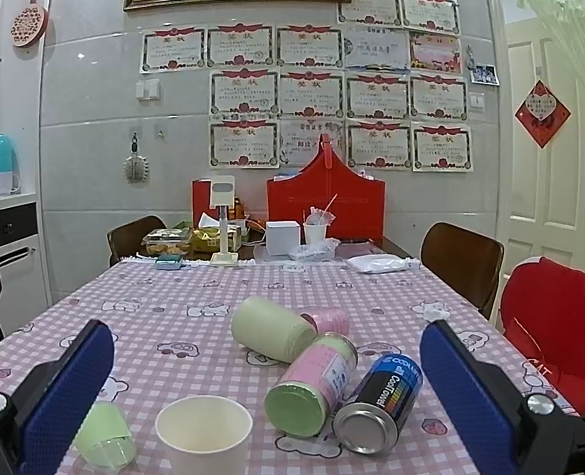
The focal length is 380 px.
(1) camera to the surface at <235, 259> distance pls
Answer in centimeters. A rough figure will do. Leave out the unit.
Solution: 105
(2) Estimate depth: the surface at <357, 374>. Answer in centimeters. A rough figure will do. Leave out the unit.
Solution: 49
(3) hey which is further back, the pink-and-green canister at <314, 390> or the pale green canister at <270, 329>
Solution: pale green canister
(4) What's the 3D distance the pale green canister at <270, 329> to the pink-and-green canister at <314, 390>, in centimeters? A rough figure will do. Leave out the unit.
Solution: 16
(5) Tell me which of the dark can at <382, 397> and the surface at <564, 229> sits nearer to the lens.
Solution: dark can at <382, 397>
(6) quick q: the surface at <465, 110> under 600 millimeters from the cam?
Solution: no
